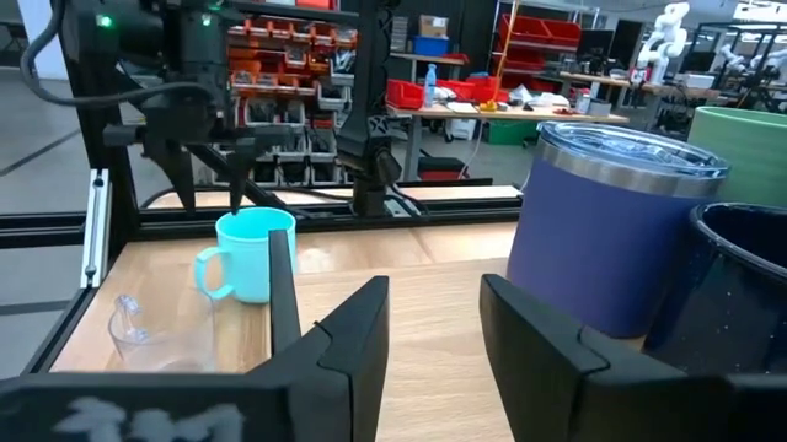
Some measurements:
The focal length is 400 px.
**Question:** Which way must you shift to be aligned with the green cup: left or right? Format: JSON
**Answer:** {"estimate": "right"}

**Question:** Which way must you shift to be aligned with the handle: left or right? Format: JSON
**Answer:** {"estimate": "left"}

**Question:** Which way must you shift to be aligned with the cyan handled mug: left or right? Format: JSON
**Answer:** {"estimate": "left"}

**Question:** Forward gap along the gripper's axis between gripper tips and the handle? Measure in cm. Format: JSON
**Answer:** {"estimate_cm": 28.8}

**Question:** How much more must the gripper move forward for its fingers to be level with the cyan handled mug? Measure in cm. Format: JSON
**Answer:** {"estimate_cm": 34.3}

